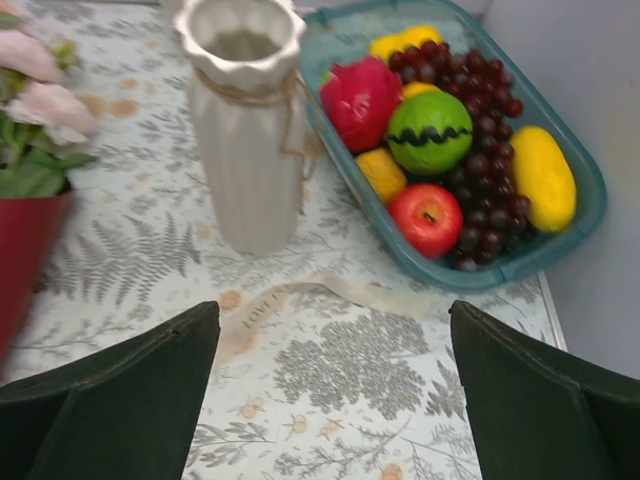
**Compute the distance along the gripper's forward axis from the finger tips to the red paper located at column 28, row 220. I need it in m.**
Around 0.162 m forward.

**How far sideways must you move the gripper to be aligned with the red paper located at column 28, row 220? I need it in m.**
0.258 m to the left or so.

